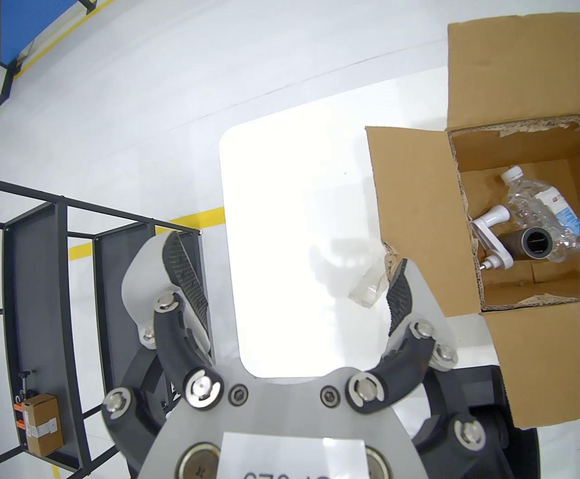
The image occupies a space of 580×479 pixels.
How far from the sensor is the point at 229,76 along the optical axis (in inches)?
52.10

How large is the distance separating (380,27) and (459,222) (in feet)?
4.930

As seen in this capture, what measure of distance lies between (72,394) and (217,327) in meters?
0.657

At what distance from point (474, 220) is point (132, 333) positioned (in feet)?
4.010

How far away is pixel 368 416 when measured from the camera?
55 mm

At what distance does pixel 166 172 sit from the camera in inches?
53.36

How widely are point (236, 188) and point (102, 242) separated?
932 millimetres

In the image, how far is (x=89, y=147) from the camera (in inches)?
62.51

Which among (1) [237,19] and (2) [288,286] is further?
(1) [237,19]

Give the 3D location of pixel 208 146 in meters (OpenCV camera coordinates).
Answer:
(-0.443, -0.586, 1.294)

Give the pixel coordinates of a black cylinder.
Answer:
(529, 242)

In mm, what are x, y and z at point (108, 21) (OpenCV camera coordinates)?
(-1590, -2034, 1741)

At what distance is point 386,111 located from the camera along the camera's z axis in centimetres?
44.8

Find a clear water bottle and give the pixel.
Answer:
(537,194)

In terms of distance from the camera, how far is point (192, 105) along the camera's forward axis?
136.5cm

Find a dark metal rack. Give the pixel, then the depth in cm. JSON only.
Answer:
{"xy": [50, 282], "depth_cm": 59.8}

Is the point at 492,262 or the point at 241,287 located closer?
the point at 492,262

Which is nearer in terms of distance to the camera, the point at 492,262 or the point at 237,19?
the point at 492,262

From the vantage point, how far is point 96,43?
1.742 meters

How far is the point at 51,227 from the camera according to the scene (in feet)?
2.027
